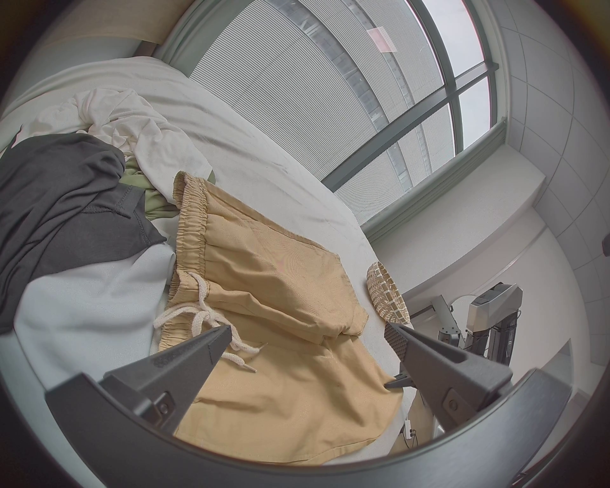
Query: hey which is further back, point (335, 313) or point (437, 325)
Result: point (437, 325)
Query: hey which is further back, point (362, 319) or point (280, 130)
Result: point (280, 130)
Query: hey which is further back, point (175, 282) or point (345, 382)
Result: point (345, 382)
